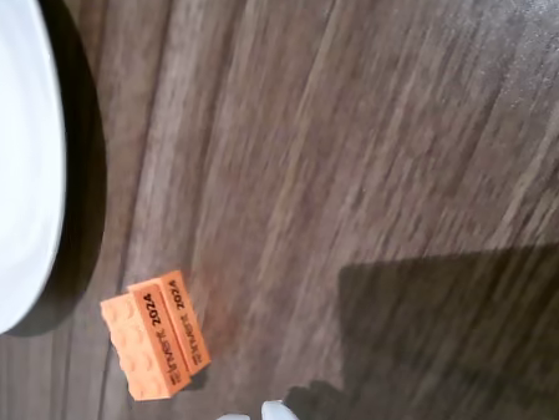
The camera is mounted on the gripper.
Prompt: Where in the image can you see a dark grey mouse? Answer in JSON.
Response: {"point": null}

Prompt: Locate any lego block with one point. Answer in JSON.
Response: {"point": [158, 335]}

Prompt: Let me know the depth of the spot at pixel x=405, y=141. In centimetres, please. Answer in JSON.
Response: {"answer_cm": 11.0}

